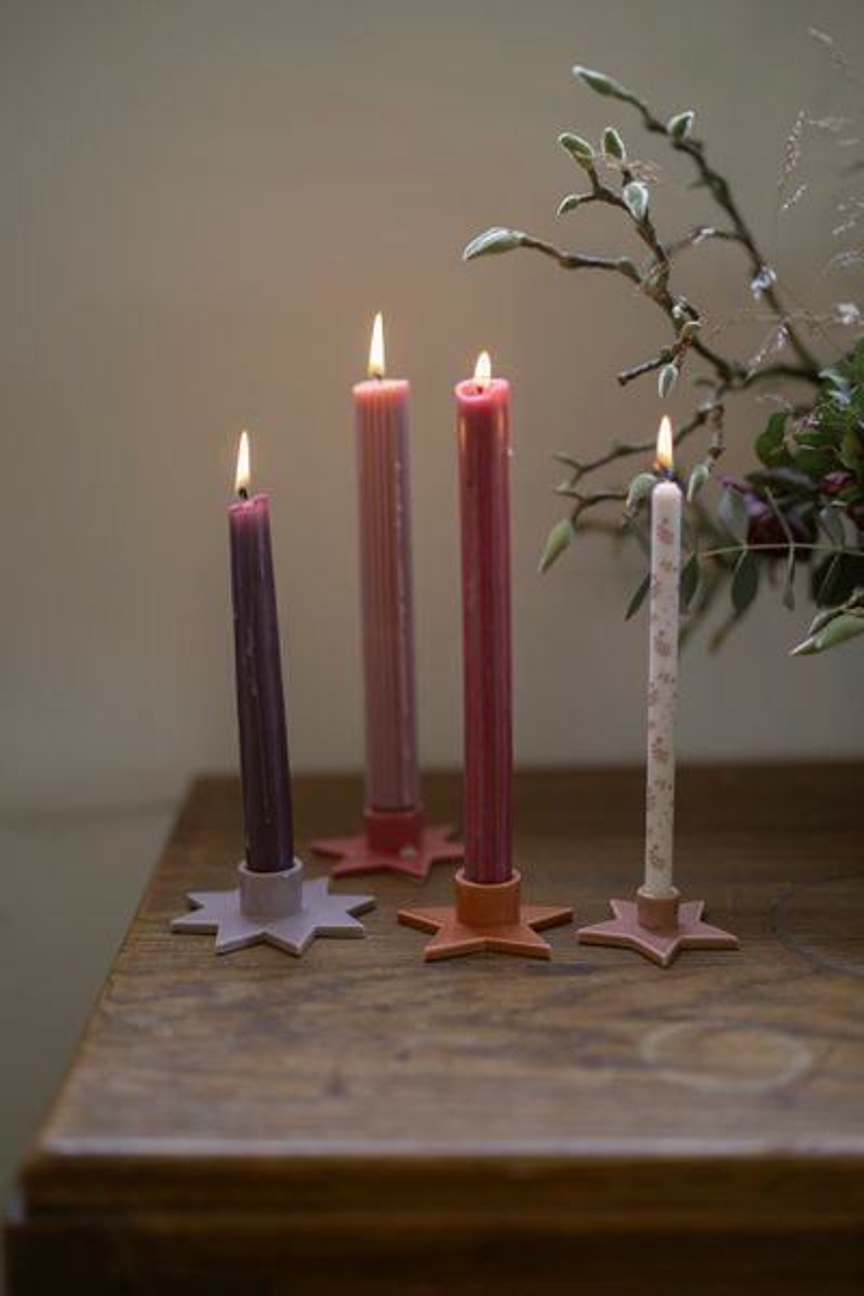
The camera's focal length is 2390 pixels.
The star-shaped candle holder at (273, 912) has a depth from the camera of 100.3 cm.
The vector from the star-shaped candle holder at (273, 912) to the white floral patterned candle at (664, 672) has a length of 19.3 cm.
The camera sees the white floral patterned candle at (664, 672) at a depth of 96.8 cm.
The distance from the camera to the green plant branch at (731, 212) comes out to 109.3 cm.
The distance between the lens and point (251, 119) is 115.2 cm.
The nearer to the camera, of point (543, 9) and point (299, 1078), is point (299, 1078).
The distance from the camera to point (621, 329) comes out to 117.1 cm.
